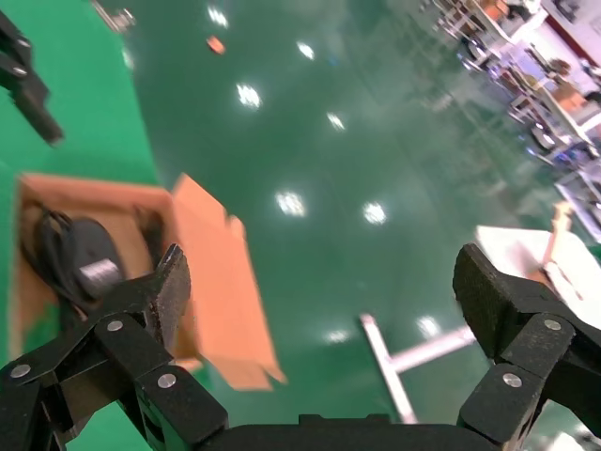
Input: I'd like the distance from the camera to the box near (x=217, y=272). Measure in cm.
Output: Maybe 62.7 centimeters.
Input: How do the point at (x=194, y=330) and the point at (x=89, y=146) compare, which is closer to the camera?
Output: The point at (x=194, y=330), I think.
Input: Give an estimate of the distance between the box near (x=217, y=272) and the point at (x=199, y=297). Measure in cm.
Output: Straight line: 6.3 centimeters.
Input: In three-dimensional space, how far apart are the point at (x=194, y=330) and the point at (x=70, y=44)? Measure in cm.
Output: Somewhere around 54.5 centimeters.
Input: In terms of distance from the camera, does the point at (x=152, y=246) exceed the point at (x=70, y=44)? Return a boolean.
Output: false
